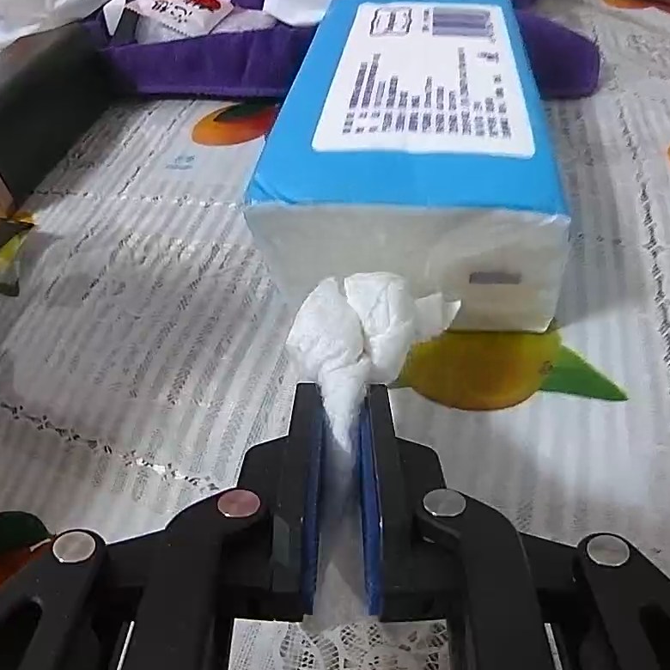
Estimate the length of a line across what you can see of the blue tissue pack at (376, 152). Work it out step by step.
Real span ≈ 8.5 cm
Edges: (265, 144), (556, 165)
Apparent span = sqrt((556 - 265)^2 + (165 - 144)^2) = 292 px
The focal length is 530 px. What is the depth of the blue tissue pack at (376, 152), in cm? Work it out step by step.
Distance from the camera = focal length * real span / apparent span = 530 * 8.5 / 292 = 15.4 cm
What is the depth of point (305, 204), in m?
0.138
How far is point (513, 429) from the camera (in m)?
0.142
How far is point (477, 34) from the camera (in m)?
0.189
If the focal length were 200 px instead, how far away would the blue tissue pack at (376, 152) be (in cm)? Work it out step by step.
Distance from the camera = focal length * real span / apparent span = 200 * 8.5 / 292 = 5.8 cm
